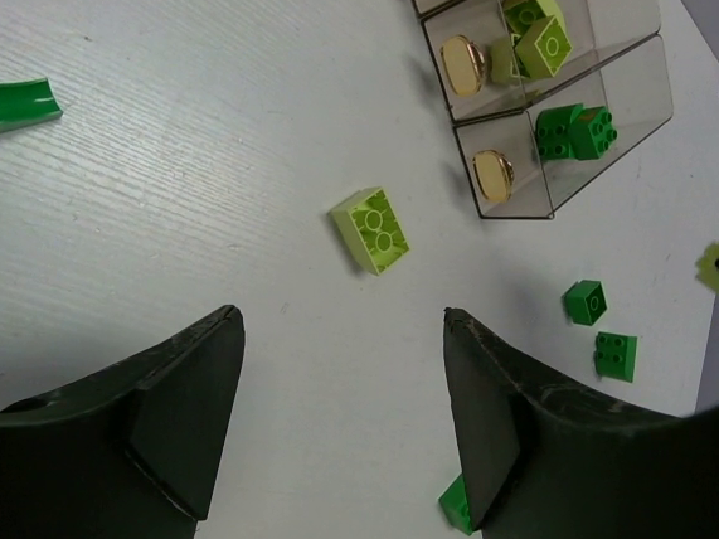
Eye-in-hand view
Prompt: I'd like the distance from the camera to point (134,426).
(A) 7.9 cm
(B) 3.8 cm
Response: (A) 7.9 cm

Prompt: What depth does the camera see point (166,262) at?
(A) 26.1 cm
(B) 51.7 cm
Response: (A) 26.1 cm

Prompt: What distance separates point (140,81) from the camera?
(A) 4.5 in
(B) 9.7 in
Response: (B) 9.7 in

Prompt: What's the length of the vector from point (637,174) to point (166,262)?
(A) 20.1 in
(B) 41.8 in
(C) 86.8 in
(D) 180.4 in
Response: (A) 20.1 in

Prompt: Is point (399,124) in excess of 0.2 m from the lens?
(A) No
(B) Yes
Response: (B) Yes

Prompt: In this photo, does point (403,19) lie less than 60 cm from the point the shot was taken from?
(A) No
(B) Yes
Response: (B) Yes

